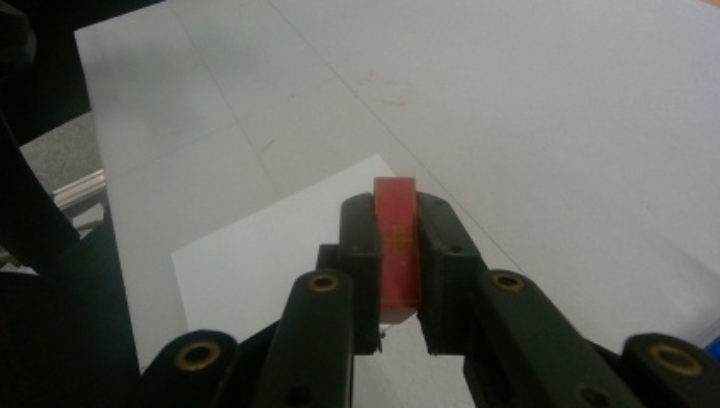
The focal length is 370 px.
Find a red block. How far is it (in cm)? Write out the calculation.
Pixel: (396, 199)
Endpoints: (394, 176), (401, 322)
Size in the image = sqrt((401 - 394)^2 + (322 - 176)^2) = 146 px
True size ≈ 3.9 cm
Depth = focal length * true size / size in the image = 370 * 3.9 / 146 = 9.9 cm
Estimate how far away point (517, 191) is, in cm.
22.8
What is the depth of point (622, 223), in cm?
20.8
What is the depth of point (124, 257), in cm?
23.2
